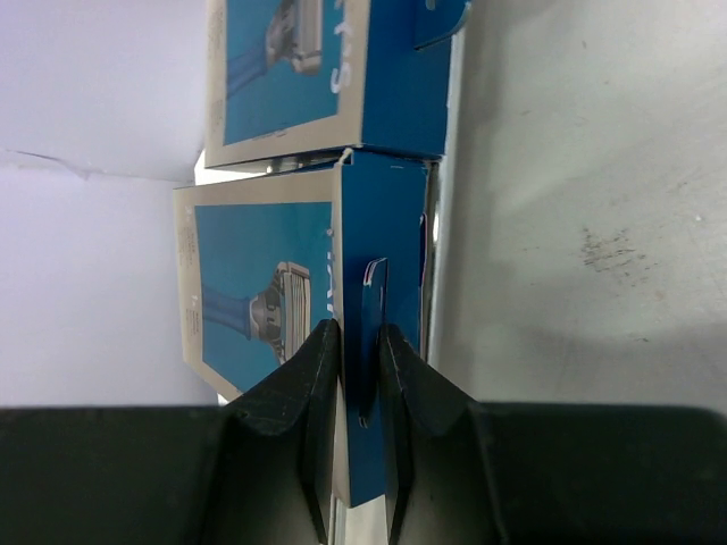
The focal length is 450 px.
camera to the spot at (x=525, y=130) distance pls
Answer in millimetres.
158 millimetres
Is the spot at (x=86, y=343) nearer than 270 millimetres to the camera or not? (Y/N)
N
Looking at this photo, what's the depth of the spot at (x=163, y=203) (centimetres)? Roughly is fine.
59 centimetres
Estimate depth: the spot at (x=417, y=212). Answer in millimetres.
150 millimetres
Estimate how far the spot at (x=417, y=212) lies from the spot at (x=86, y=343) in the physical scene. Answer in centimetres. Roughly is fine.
50 centimetres
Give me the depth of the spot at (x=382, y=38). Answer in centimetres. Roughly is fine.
13 centimetres
